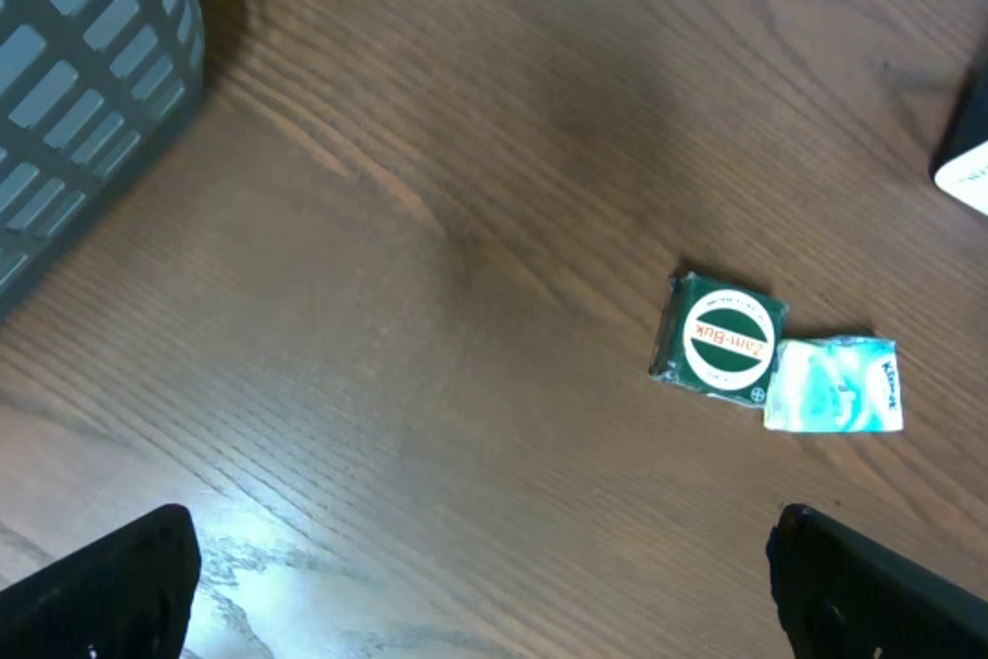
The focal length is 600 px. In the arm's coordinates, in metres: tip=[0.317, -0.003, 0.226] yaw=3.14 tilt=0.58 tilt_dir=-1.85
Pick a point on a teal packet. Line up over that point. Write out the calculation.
Teal packet: pixel (833, 394)
Spot straight below the gripper: (400, 434)
Offset right in the picture ≈ 0.238 m
Offset up in the picture ≈ 0.024 m
Picture right, in the arm's axes = (cos(yaw), sin(yaw)) = (cos(3.14), sin(3.14)) = (-1.000, 0.002)
Picture up, in the arm's axes = (-sin(yaw), cos(yaw)) = (-0.002, -1.000)
Move = offset right × picture right + offset up × picture up = 0.238 × (-1.000, 0.002) + 0.024 × (-0.002, -1.000) = (-0.238, -0.024) m
Goal = tip + move = (0.317, -0.003) + (-0.238, -0.024) = (0.079, -0.027) m
Distance to move = √((-0.238)² + (-0.024)²) = 0.239 m
Lined up before the move (within 0.02 m)? 0.239 ≥ 0.02, so no
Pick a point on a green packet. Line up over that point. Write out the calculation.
Green packet: pixel (719, 332)
Spot straight below the gripper: (400, 434)
Offset right in the picture ≈ 0.173 m
Offset up in the picture ≈ 0.058 m
Picture right, in the arm's axes = (cos(yaw), sin(yaw)) = (cos(3.14), sin(3.14)) = (-1.000, 0.002)
Picture up, in the arm's axes = (-sin(yaw), cos(yaw)) = (-0.002, -1.000)
Move = offset right × picture right + offset up × picture up = 0.173 × (-1.000, 0.002) + 0.058 × (-0.002, -1.000) = (-0.173, -0.058) m
Goal = tip + move = (0.317, -0.003) + (-0.173, -0.058) = (0.144, -0.061) m
Distance to move = √((-0.173)² + (-0.058)²) = 0.182 m
Lined up before the move (within 0.02 m)? 0.182 ≥ 0.02, so no
